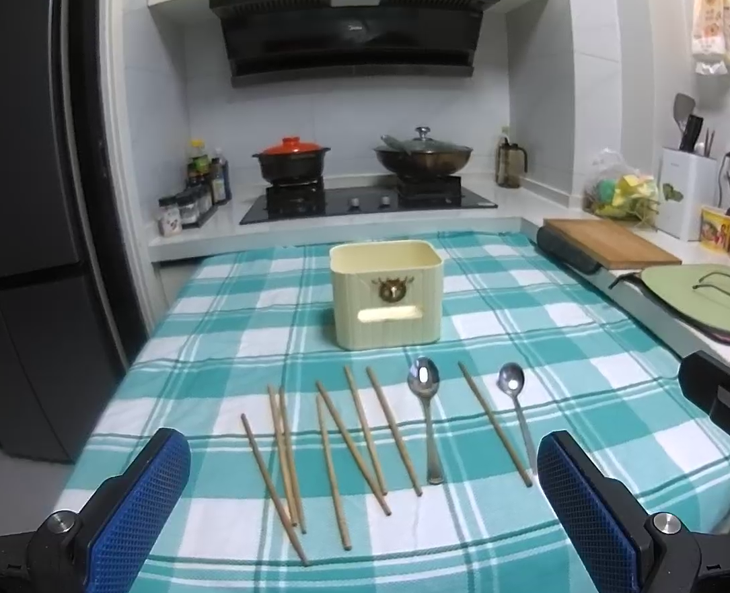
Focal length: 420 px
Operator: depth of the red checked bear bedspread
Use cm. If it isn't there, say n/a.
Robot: n/a
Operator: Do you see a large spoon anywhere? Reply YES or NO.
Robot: YES.
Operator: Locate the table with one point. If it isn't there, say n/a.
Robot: (432, 577)
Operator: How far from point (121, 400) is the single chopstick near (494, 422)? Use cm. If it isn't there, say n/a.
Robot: 50.1 cm.
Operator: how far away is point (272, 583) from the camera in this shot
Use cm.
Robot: 27.4 cm.
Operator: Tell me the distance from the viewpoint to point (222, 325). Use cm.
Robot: 69.8 cm.
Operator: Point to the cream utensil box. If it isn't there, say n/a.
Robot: (387, 293)
